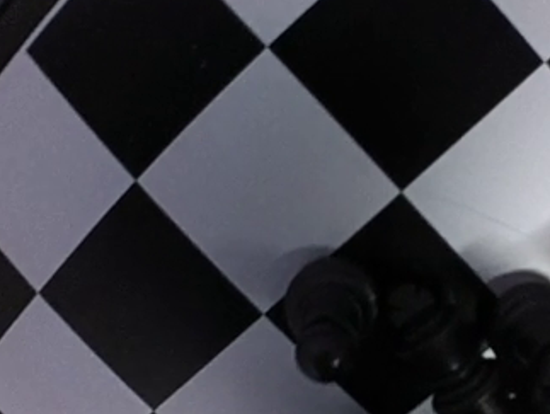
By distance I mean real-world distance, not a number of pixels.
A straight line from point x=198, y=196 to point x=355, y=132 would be one inch long.
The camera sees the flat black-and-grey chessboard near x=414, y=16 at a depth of three inches.
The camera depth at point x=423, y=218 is four inches.
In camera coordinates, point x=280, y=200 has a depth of four inches.
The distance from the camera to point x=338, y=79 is four inches.
